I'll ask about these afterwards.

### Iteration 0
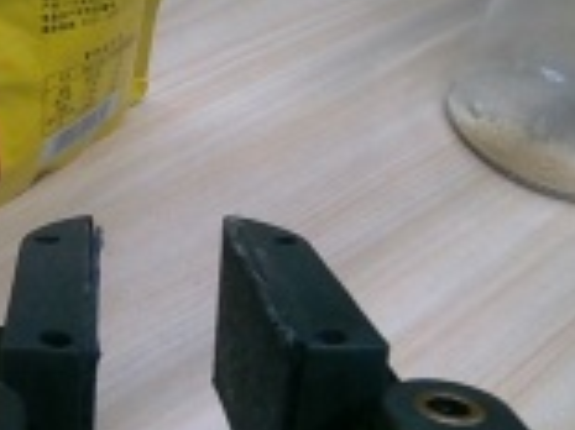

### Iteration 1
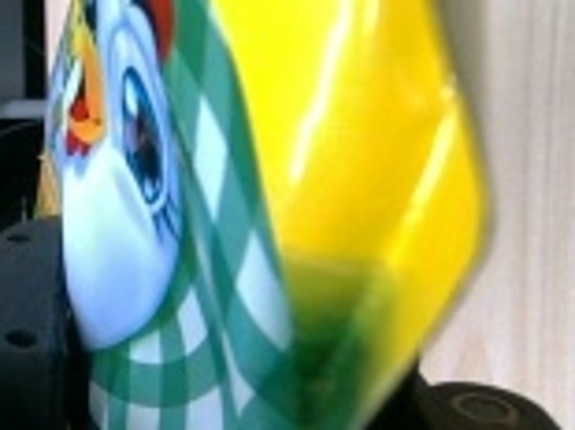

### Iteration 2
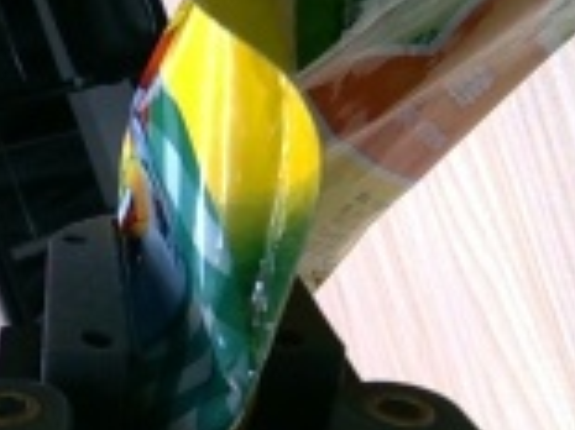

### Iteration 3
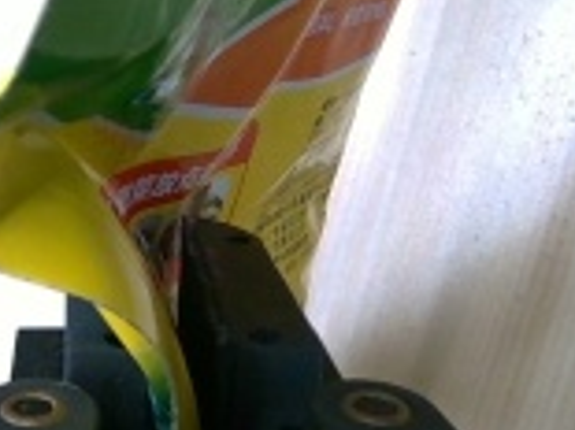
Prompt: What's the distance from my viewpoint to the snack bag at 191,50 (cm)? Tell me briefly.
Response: Depth: 8.2 cm.

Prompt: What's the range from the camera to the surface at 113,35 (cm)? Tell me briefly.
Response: Somewhere near 7.2 cm.

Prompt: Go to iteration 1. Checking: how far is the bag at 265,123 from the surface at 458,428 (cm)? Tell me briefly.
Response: Just about 3.6 cm.

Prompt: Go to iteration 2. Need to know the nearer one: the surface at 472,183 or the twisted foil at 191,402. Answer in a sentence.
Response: The twisted foil at 191,402 is in front.

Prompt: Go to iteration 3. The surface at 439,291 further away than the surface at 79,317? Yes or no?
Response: Yes.

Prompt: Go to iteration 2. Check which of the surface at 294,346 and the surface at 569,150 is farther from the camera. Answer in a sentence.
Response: The surface at 569,150 is more distant.

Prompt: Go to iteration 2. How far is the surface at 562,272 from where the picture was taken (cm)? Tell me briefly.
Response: Roughly 34.5 cm from the viewpoint.

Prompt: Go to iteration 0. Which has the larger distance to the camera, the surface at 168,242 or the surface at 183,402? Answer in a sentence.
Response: That's the surface at 168,242.

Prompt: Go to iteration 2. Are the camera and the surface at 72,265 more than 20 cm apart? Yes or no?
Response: No.

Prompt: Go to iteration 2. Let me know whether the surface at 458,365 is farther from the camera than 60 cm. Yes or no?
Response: No.

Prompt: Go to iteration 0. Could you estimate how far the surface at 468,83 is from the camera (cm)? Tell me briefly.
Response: 30.1 cm or so.

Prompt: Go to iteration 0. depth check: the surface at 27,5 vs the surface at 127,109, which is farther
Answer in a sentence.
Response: The farther one is the surface at 127,109.

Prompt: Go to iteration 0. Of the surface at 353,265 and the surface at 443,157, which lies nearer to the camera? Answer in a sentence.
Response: The closer one is the surface at 353,265.

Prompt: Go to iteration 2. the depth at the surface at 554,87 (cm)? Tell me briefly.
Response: About 31.9 cm.

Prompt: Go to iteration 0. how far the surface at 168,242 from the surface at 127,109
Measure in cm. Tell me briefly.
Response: About 5.9 cm.

